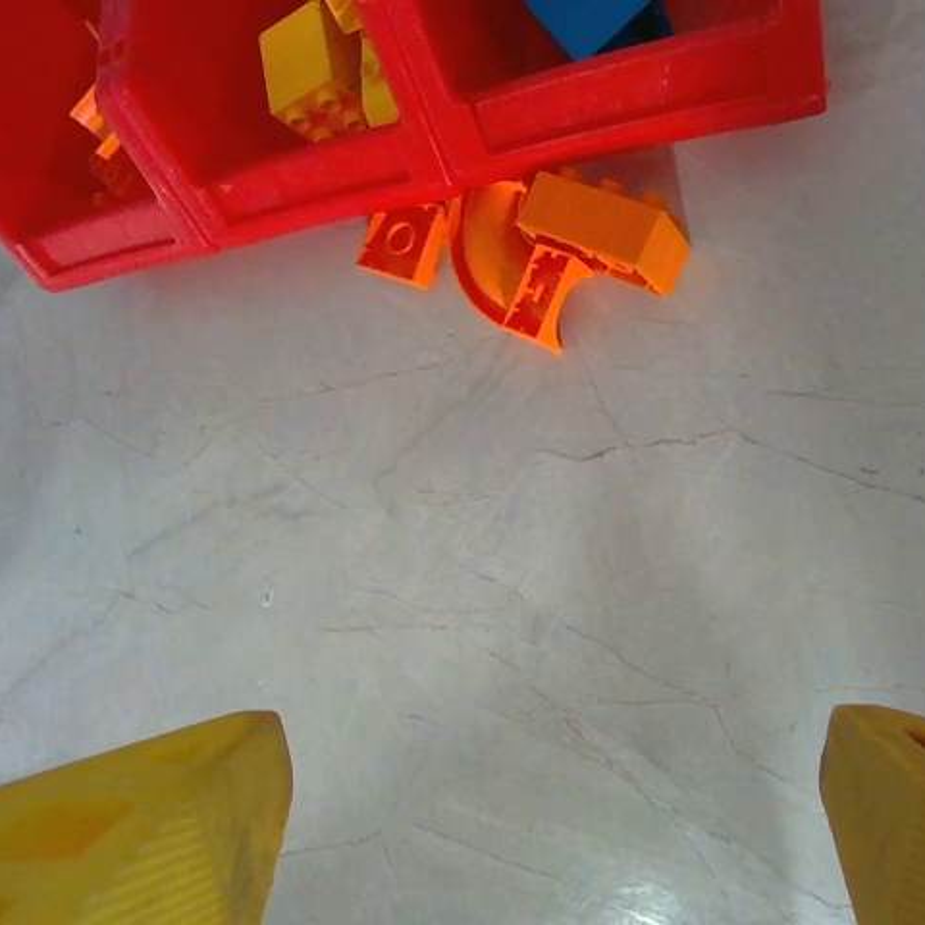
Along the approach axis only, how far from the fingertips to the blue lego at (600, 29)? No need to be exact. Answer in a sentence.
The fingertips would draw level with the blue lego at (600, 29) after a forward move of 8 inches.
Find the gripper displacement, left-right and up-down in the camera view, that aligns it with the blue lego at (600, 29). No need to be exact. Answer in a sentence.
Getting the TCP in line with the blue lego at (600, 29) takes 1 inch right and 4 inches up.
